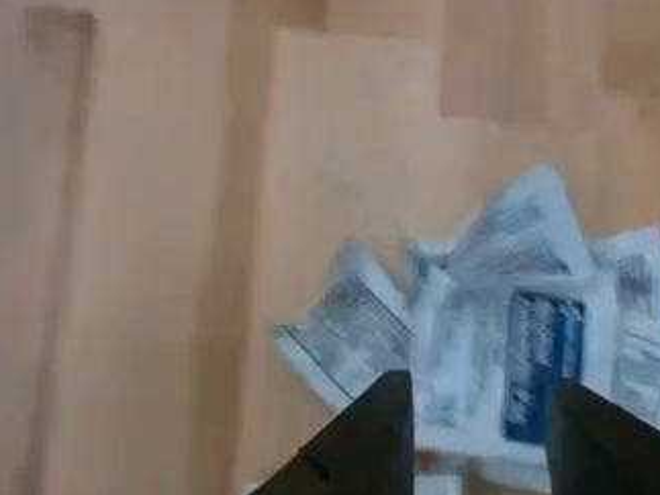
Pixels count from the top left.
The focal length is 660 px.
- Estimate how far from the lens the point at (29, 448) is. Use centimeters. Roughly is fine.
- ~16 cm
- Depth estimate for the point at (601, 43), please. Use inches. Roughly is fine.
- ~7 in
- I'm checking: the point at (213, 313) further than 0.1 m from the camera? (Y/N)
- Y
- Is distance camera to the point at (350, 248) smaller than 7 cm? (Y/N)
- N
